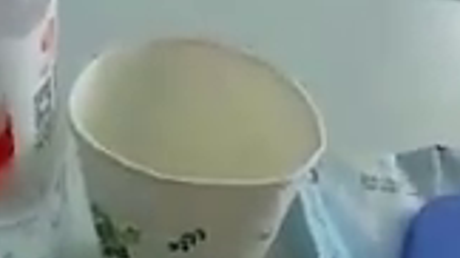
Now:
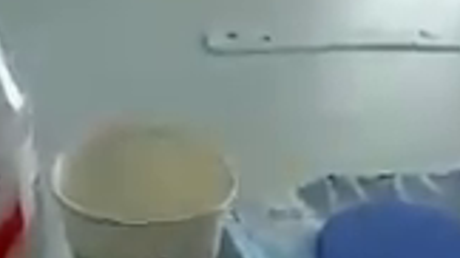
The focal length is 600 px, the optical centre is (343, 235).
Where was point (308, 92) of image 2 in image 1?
[427, 41]
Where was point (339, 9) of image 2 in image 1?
out of view
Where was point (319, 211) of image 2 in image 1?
[419, 188]
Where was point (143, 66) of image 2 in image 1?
out of view
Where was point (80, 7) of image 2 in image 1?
out of view
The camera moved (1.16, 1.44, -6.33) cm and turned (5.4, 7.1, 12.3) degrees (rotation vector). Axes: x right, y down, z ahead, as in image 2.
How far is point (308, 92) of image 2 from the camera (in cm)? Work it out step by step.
Same point in image 1: (427, 41)
Lens distortion: too large to triangulate
Estimated depth ~ 48.2 cm
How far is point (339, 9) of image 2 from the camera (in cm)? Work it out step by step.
Same point in image 1: out of view, so can't triangulate
Estimated depth ~ 67.4 cm
